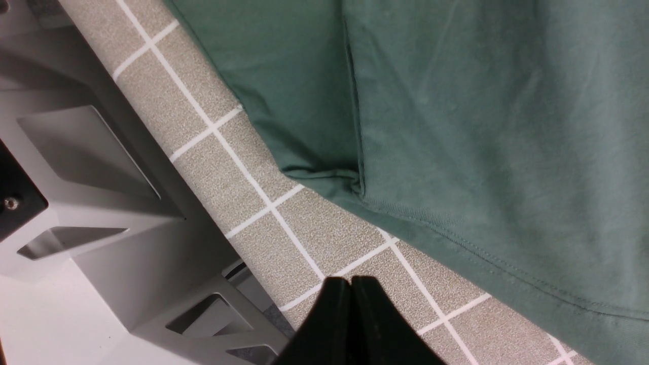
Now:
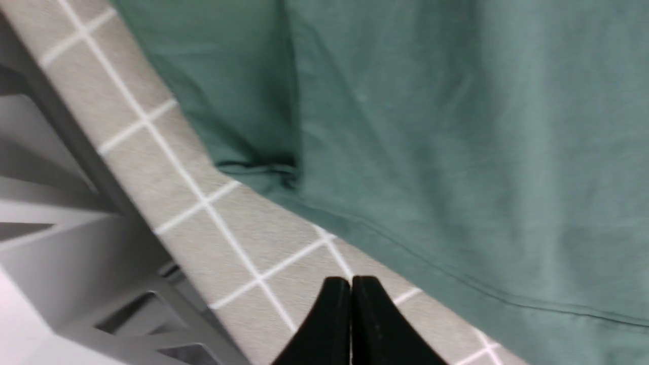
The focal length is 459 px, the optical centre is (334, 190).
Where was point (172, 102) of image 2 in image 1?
[238, 110]
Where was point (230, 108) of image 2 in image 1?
[293, 116]
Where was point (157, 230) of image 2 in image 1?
[228, 234]
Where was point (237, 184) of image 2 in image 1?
[302, 189]
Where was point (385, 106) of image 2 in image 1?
[449, 107]
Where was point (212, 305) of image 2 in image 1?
[282, 308]
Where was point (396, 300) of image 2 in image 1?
[465, 305]
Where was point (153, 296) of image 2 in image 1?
[219, 297]
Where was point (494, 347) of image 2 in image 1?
[572, 355]
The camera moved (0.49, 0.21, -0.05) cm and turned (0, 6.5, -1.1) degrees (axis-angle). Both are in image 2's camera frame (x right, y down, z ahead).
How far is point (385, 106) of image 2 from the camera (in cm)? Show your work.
Same point in image 1: (449, 107)
Lens distortion: small
With the camera's turn undone = (449, 107) rotated by (0, -6.5, 1.1) degrees = (396, 110)
Disparity in x = 396 - 385 = 11 px
Pixels from centre = 396 - 334 = 62 px
Depth = (focal length * move right - pixels from centre * move ahead) / disparity = (459 * 0.49 - 62 * (-0.05)) / 11 = (224.91 - (-3.1)) / 11 = 228.01 / 11 = 20.7 cm
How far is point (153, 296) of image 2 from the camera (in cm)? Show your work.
Same point in image 1: (219, 297)
Lens distortion: small
With the camera's turn undone = (219, 297) rotated by (0, -6.5, 1.1) degrees = (160, 298)
Disparity in x = 160 - 153 = 7 px, too small to triangulate
Depth ~ 50.4 cm
